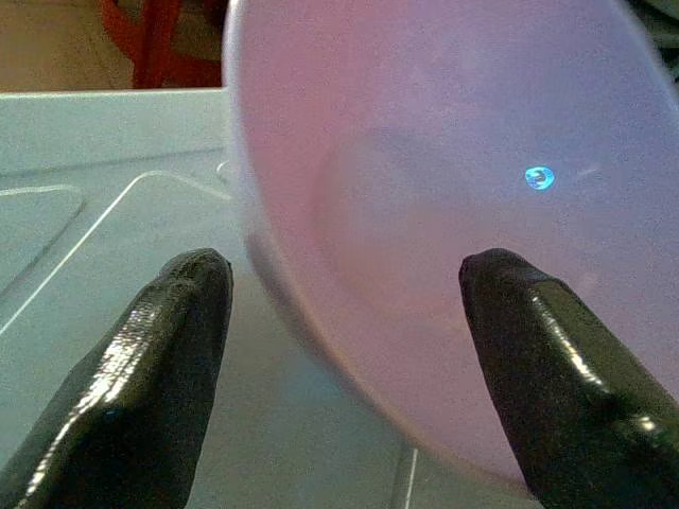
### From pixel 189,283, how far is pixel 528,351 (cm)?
I get 5.9 cm.

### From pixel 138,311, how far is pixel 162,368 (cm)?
I get 1.1 cm.

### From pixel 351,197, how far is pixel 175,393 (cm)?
I get 9.6 cm.

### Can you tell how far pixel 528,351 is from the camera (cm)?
About 7.1 cm from the camera.

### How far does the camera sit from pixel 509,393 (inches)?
Close to 3.1 in.

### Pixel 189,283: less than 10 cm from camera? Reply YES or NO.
YES.

